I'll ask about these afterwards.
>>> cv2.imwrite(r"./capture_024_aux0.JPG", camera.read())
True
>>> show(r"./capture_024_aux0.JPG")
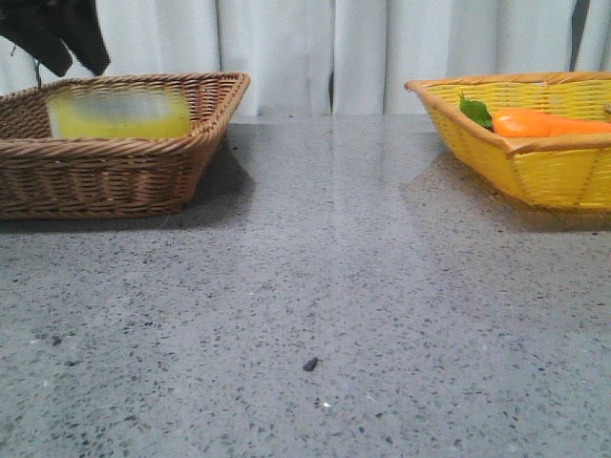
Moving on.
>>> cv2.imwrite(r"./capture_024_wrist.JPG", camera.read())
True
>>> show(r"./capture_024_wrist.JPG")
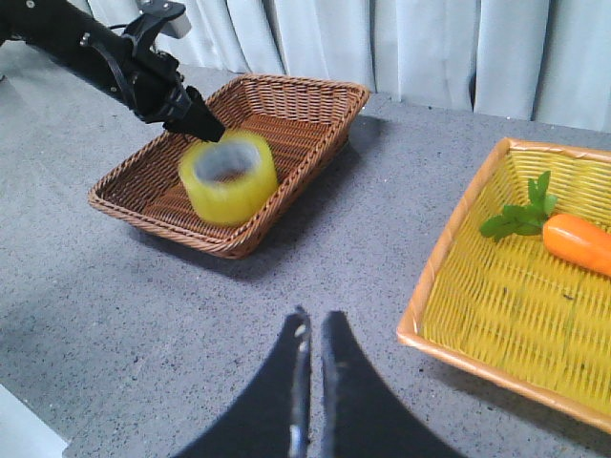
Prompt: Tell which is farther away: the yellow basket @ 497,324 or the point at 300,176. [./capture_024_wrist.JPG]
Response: the point at 300,176

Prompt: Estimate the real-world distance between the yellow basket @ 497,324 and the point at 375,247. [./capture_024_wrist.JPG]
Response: 6.0 inches

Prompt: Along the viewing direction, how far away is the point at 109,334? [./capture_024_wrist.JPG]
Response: 19.3 inches

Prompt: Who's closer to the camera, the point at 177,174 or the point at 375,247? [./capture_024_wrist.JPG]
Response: the point at 375,247

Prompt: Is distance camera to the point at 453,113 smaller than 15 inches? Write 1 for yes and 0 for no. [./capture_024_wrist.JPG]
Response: 0

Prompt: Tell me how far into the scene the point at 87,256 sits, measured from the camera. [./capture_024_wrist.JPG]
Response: 23.1 inches

